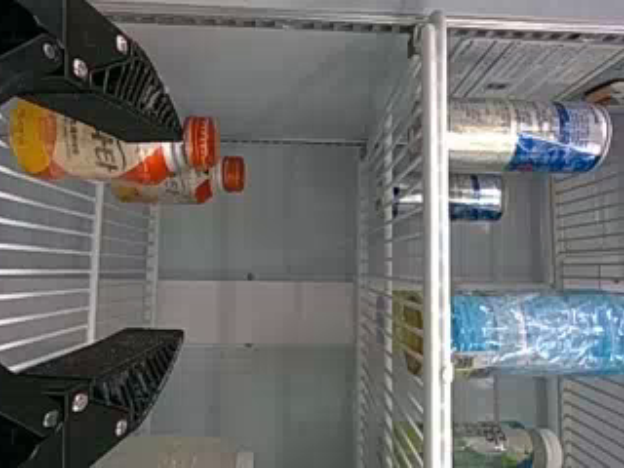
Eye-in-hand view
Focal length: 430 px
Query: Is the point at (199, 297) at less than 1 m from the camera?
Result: Yes
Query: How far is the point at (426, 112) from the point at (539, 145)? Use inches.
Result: Straight line: 3.8 in.
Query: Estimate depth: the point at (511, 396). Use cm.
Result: Its depth is about 59.0 cm.
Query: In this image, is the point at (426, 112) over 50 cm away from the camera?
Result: No
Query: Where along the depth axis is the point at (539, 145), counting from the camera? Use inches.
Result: It's about 11.4 in away.
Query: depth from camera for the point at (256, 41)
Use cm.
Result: I'd estimate 32.8 cm.
